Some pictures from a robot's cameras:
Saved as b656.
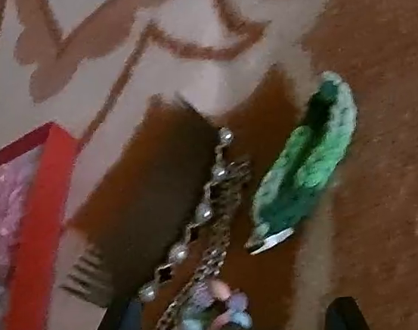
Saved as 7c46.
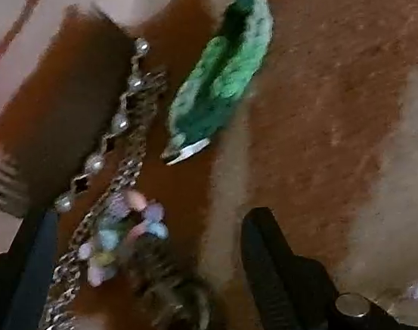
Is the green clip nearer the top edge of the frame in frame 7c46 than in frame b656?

yes

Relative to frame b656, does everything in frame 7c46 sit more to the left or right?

left

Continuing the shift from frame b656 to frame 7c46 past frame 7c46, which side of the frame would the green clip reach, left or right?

left

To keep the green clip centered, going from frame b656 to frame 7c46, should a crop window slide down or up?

up

